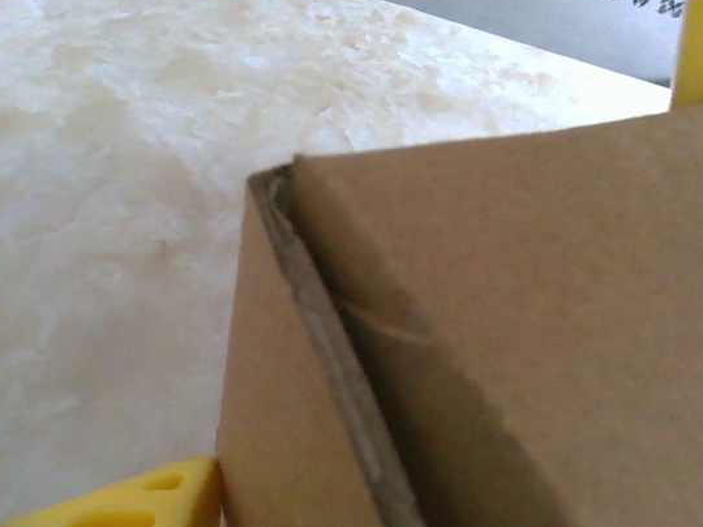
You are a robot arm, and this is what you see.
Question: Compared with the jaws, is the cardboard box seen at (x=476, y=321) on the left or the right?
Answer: Right.

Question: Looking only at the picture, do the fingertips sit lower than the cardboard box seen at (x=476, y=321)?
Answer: Yes.

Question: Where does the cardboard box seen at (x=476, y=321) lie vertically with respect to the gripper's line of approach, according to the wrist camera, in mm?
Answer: 47mm up.

